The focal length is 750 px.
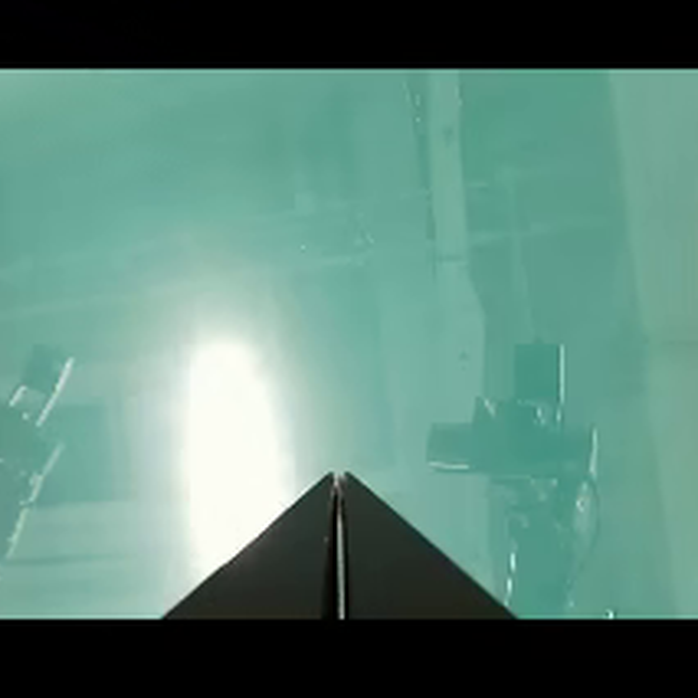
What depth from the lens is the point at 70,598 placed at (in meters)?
0.411

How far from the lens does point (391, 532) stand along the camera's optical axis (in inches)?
5.32

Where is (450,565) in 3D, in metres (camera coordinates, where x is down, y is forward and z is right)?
(0.035, 0.123, 0.017)

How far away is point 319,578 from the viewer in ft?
0.374

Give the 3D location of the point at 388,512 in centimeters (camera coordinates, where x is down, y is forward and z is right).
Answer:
(3.2, 14.5, 0.8)

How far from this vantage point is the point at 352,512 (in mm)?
144

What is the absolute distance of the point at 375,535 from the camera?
134mm

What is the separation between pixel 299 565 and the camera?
0.118 m

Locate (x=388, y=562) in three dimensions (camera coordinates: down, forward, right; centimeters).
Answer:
(3.5, 12.3, 0.6)

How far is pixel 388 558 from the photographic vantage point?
0.124m

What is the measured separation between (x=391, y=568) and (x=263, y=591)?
23mm

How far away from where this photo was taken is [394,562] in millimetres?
122

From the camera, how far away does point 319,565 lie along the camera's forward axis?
118 millimetres
